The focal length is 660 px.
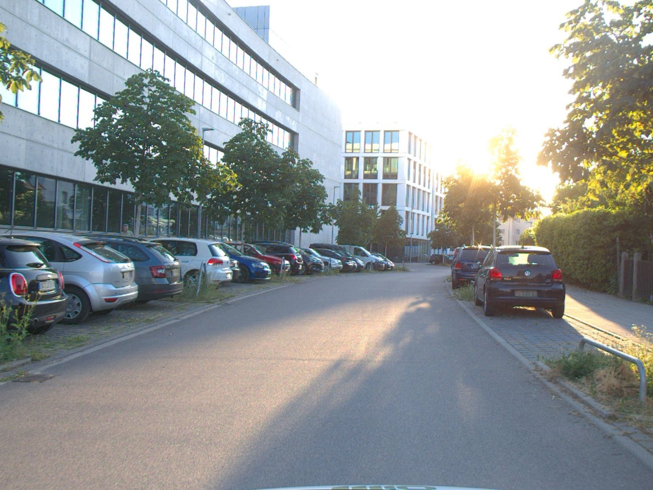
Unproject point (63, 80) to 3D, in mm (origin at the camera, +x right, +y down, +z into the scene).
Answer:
(-9356, -5571, 23764)

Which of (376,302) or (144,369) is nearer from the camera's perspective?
(144,369)

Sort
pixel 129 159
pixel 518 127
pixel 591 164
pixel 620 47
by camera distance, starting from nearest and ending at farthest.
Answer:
1. pixel 620 47
2. pixel 591 164
3. pixel 129 159
4. pixel 518 127

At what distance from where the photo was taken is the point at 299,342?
9.96m

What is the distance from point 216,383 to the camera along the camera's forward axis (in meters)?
7.07

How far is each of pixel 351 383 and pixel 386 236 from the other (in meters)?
54.2

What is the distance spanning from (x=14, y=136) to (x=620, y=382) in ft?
62.9

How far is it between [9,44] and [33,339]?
373 centimetres

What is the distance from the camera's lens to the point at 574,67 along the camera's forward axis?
21.7 feet

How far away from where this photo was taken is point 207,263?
1824 cm

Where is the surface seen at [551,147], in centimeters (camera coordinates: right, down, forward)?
(251, -103, 724)

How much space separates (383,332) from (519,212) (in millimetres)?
8856

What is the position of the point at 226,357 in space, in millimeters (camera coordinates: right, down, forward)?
(-1316, 1400, 8713)

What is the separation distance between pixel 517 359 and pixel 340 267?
102ft

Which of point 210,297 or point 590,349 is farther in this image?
point 210,297

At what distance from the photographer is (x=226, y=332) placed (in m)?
11.0

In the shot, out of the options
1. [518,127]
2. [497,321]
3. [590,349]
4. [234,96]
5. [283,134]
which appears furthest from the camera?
[283,134]

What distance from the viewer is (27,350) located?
8367mm

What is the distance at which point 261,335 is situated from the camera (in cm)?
1071

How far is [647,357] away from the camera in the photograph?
20.3 feet

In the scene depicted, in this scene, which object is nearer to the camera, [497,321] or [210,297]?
[497,321]

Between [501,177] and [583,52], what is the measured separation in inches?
465

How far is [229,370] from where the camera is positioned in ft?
25.4
